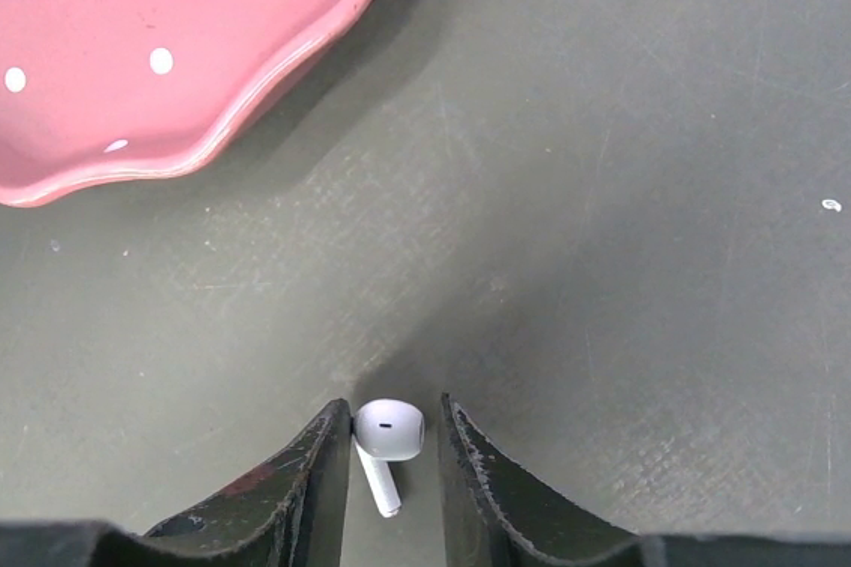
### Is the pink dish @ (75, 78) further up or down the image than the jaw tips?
up

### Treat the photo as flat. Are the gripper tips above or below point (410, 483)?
above

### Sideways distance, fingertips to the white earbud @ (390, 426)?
left: 0.1 centimetres

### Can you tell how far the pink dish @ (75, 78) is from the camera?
15.2 centimetres

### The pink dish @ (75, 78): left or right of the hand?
left

